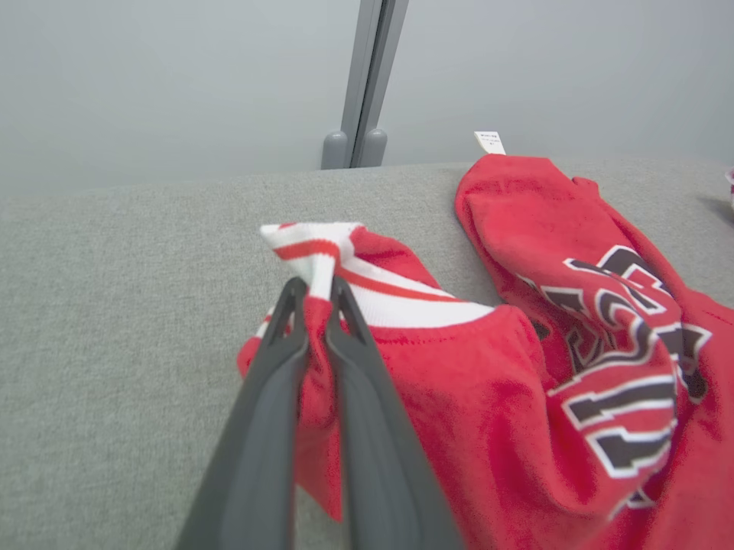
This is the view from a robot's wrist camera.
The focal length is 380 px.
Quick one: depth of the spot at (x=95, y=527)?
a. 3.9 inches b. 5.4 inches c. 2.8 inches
b.
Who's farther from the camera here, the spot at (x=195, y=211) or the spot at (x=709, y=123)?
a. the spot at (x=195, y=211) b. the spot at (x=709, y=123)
b.
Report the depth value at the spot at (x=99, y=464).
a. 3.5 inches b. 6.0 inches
b.
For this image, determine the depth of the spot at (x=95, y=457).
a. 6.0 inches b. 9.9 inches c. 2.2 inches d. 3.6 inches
a.
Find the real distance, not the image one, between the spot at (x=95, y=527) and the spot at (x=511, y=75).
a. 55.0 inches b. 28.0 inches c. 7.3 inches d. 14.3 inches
b.
